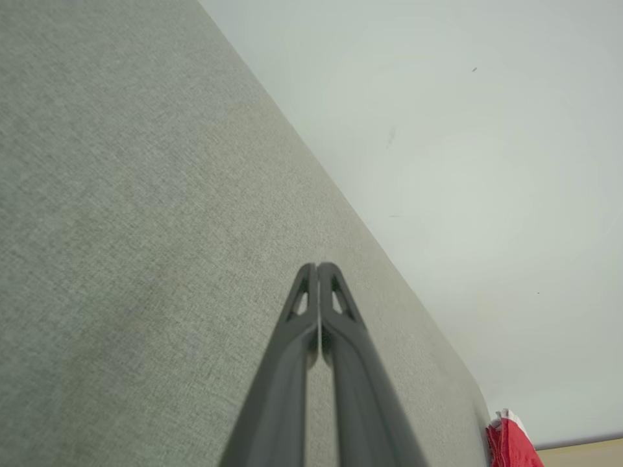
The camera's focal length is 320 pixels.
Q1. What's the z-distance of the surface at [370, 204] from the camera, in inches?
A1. 26.9 inches

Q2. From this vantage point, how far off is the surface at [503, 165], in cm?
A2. 59.5 centimeters

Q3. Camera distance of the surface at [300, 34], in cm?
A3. 51.0 centimeters

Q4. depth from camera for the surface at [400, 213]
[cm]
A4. 68.9 centimeters

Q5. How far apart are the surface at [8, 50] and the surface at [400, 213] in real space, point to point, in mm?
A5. 649 millimeters

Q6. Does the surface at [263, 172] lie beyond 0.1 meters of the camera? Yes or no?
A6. yes

